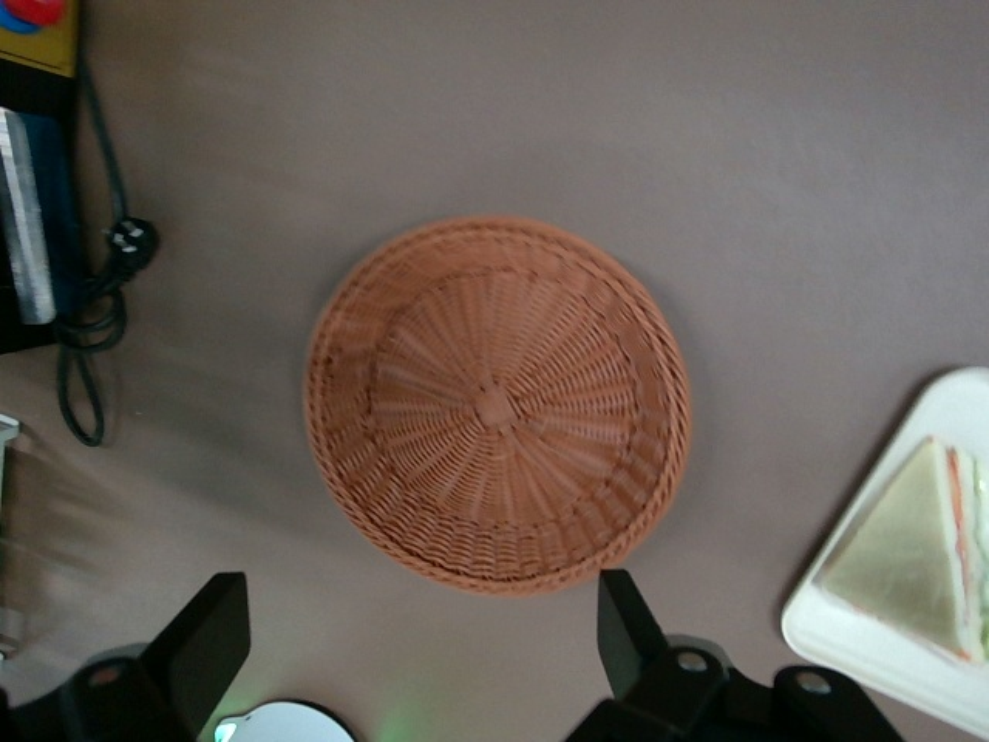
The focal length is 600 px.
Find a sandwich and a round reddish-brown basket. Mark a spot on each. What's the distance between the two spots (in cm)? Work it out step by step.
Sandwich: at (912, 568), depth ≈ 46.8 cm
Round reddish-brown basket: at (499, 401), depth ≈ 48.8 cm
Gap in the image plane ≈ 34.9 cm
Depth gap = 48.8 - 46.8 = 2.0 cm
Distance = √(gap in the image plane² + depth gap²) = √(34.9² + 2.0²) = 35.0 cm
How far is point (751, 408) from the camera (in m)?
0.465
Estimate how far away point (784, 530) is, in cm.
48.4
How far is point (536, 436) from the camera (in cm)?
48.8
